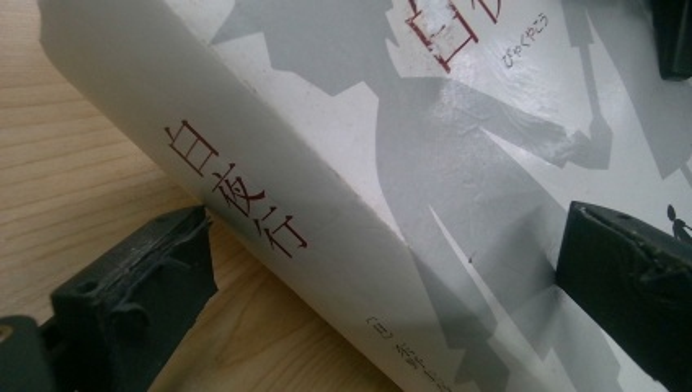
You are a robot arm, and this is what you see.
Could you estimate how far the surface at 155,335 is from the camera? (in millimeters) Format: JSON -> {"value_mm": 64}
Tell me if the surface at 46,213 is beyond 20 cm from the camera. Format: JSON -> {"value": false}
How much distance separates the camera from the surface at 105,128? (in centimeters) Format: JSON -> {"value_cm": 14.4}
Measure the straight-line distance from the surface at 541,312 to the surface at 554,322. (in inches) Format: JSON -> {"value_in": 0.2}
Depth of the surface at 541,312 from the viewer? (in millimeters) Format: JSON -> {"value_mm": 83}
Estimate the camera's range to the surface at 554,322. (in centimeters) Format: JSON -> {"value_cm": 8.5}
